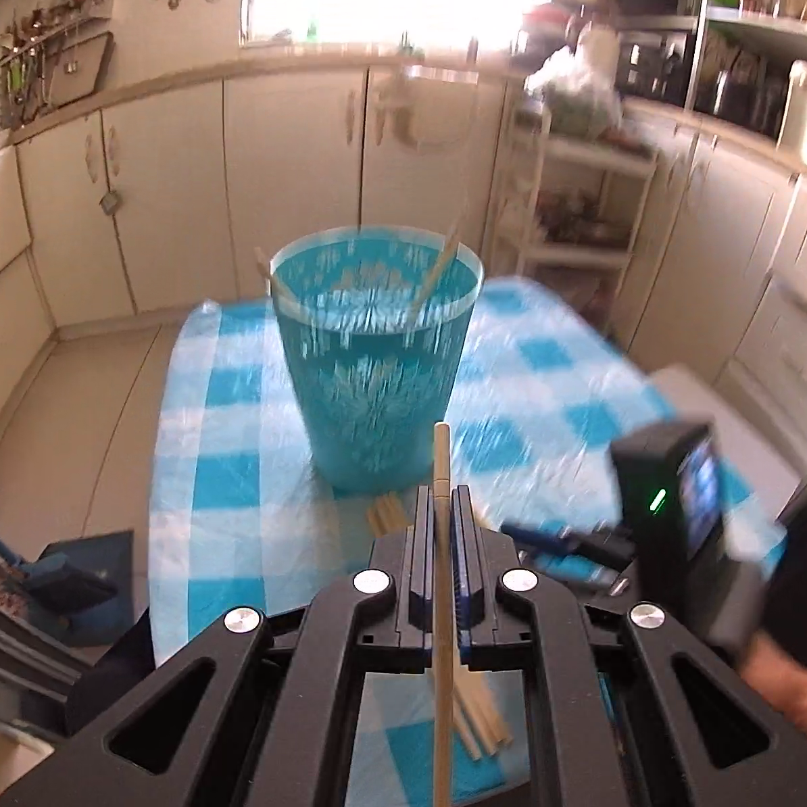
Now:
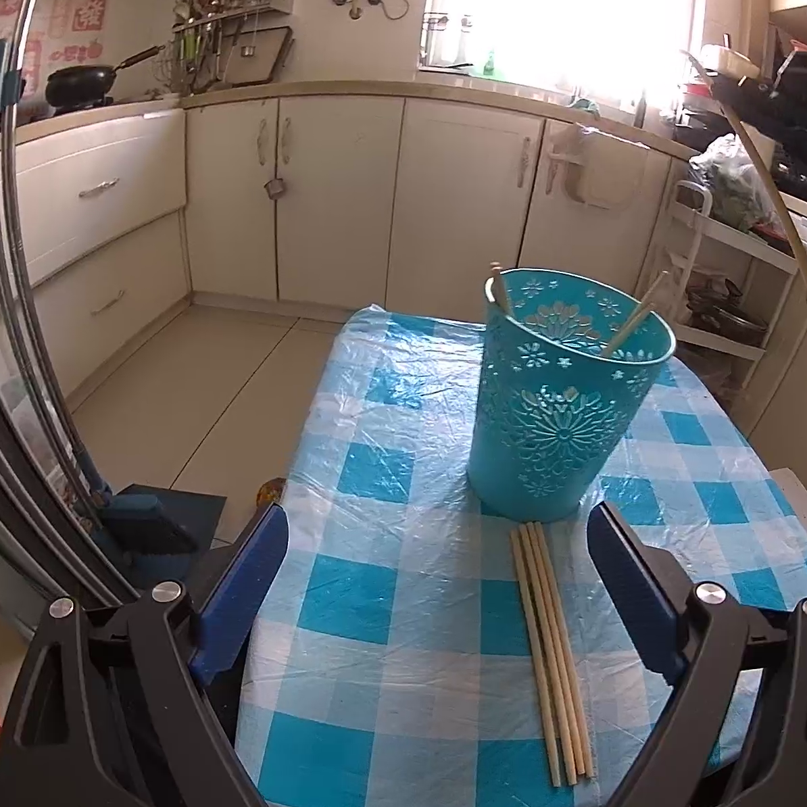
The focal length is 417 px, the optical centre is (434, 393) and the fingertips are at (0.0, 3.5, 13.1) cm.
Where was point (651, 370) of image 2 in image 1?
[452, 323]
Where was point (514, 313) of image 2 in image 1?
[307, 294]
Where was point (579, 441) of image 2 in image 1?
[396, 409]
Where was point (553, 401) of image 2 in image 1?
[355, 378]
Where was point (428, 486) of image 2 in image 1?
[277, 481]
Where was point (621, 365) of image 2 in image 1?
[410, 330]
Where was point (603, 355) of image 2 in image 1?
[410, 313]
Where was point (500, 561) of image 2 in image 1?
[361, 543]
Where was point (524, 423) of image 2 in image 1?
[334, 405]
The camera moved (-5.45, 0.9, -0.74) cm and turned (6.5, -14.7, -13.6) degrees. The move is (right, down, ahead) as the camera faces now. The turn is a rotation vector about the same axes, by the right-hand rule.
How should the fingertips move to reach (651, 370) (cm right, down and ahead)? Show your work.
Same point in image 1: (452, 323)
Lens distortion: too large to triangulate
Depth by eye: about 21.2 cm
Right of the camera: about 12.2 cm
Down from the camera: about -1.3 cm
Offset = (right, down, depth) - fingertips = (12.2, -1.3, 21.2) - (0.0, 3.5, 13.1) = (12.2, -4.8, 8.1) cm
Would the fingertips close on that exact spot? no
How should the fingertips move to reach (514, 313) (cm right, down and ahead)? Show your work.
Same point in image 1: (307, 294)
Lens distortion: too large to triangulate
Depth by eye: about 30.9 cm
Right of the camera: about 6.1 cm
Down from the camera: about -6.1 cm
Offset = (right, down, depth) - fingertips = (6.1, -6.1, 30.9) - (0.0, 3.5, 13.1) = (6.1, -9.6, 17.8) cm
Would the fingertips close on that exact spot? no
